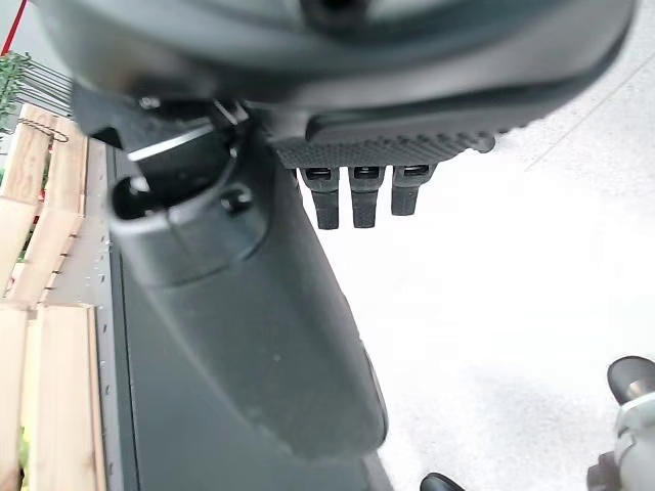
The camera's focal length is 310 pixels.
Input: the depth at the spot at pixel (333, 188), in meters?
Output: 0.143 m from the camera.
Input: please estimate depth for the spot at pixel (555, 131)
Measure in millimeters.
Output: I'd say 498 mm.
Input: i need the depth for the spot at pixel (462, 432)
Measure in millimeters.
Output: 502 mm from the camera.
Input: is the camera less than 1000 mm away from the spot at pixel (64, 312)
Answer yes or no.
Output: yes
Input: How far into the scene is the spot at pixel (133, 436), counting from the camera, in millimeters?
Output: Estimated at 362 mm.
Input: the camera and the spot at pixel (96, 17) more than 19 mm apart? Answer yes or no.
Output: yes
